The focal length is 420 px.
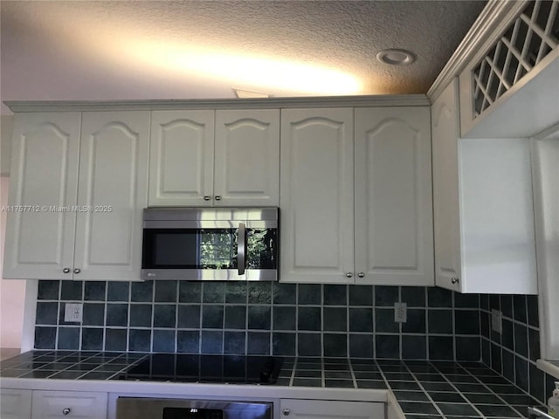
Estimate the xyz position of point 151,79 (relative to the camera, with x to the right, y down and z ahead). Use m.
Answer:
(-0.71, -0.71, 2.29)

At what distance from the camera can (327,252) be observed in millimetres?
2068

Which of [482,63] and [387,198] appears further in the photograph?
[387,198]

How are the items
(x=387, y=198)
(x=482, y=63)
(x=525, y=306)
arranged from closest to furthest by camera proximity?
(x=482, y=63) → (x=525, y=306) → (x=387, y=198)

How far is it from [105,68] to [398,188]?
5.32 ft

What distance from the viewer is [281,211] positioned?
6.89 feet

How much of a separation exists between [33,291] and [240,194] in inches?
54.5

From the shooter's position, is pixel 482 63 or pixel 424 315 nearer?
pixel 482 63

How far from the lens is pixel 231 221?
205cm

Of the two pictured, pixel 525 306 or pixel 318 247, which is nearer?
pixel 525 306

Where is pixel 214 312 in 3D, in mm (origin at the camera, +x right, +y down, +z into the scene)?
(-368, 580, 2352)

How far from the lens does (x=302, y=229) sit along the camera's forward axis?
2.09 m

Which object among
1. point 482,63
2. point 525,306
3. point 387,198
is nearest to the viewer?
point 482,63

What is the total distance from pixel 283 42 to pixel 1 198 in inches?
131

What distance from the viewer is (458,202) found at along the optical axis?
1678 millimetres

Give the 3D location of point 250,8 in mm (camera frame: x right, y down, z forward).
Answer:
(-108, -746, 1541)

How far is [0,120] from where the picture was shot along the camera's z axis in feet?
10.3

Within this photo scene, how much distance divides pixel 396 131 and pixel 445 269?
2.36 feet

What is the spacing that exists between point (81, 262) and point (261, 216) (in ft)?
3.22

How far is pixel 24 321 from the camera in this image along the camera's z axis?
2.40m

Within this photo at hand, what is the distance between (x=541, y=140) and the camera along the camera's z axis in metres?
1.59

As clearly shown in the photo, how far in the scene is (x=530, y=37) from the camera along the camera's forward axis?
1125mm

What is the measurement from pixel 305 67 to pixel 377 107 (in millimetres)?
419
